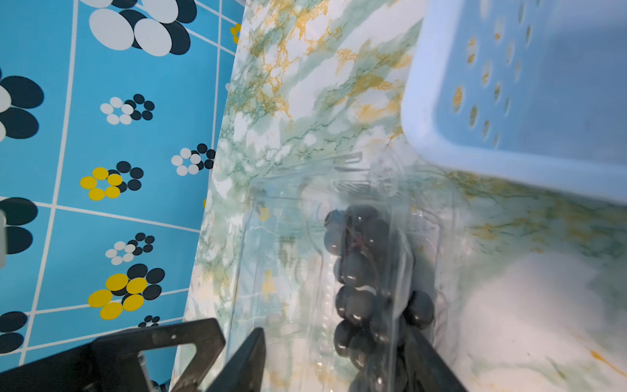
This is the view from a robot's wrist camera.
point (613, 310) camera range ... 0.093 m.
point (208, 231) camera range ... 0.392 m.
point (152, 37) camera range ... 0.391 m.
point (299, 98) camera range ... 0.265 m.
point (326, 333) camera range ... 0.193 m.
point (297, 134) camera range ... 0.260 m.
range point (613, 310) to point (152, 37) ... 0.538 m.
